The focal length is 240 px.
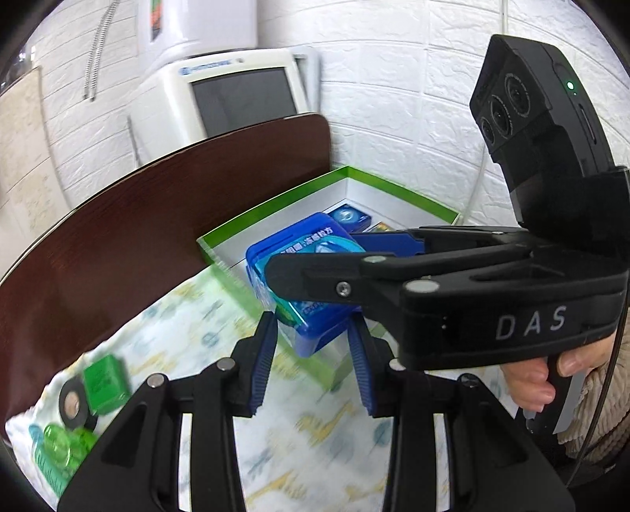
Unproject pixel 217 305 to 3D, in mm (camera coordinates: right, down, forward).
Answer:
(-118, 58, 269)

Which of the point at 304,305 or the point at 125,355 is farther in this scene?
the point at 125,355

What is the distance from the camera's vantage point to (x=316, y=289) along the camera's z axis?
0.082m

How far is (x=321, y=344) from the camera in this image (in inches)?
4.20

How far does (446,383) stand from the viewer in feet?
0.222

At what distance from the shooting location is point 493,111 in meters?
0.075

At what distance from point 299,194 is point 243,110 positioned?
14.8 cm

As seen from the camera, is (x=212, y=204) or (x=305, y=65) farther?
(x=305, y=65)

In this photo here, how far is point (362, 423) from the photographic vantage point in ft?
0.568

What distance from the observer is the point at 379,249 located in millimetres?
141

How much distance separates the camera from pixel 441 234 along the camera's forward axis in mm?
122

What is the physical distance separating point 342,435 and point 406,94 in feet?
1.306

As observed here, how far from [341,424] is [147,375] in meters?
0.209

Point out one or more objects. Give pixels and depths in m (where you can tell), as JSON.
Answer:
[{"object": "green clear container", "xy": [59, 449]}, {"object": "black tape roll", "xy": [73, 403]}, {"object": "patterned cloth", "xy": [307, 440], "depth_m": 0.163}, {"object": "dark wooden table", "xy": [157, 220], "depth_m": 0.211}, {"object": "green box", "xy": [106, 380]}, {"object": "white appliance", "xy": [236, 94], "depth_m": 0.254}]

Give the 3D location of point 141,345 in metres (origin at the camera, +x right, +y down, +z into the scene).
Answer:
(-0.210, 0.105, 0.219)

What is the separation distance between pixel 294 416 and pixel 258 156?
0.288m

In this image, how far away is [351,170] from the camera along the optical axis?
391mm

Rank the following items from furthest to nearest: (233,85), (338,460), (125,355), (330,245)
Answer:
(233,85)
(125,355)
(338,460)
(330,245)
